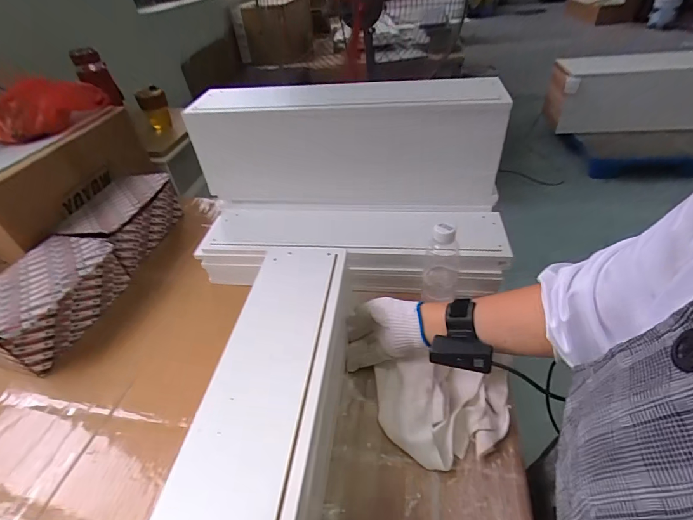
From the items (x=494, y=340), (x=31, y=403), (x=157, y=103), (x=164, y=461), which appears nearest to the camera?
(x=494, y=340)

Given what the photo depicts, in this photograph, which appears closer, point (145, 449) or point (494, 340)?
point (494, 340)

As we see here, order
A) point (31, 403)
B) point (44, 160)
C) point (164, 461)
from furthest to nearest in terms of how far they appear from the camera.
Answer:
point (44, 160) > point (31, 403) > point (164, 461)

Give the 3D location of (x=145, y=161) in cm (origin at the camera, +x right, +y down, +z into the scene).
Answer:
(-58.7, -28.9, 105.6)

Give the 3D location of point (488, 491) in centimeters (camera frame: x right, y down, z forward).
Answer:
(17.5, 28.5, 44.3)

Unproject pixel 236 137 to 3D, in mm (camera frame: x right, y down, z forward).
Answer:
(-219, -243, 717)

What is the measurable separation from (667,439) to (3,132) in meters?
1.17

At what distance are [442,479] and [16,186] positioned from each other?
917 millimetres

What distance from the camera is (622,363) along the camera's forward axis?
0.24 m

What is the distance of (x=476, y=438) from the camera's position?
476 millimetres

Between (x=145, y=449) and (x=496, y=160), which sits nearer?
(x=145, y=449)

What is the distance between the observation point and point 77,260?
685mm

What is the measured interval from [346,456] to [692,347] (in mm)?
407

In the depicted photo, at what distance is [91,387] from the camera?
0.68m

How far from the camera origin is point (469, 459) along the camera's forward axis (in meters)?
0.47

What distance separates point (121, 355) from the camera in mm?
720

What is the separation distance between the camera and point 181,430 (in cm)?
53.0

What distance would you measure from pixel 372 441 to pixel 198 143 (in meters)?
0.62

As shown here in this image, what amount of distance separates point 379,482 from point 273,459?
0.17 metres

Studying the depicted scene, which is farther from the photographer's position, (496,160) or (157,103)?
(157,103)

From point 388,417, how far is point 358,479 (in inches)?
3.46

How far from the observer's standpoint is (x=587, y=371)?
0.28 m

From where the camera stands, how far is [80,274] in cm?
65.9
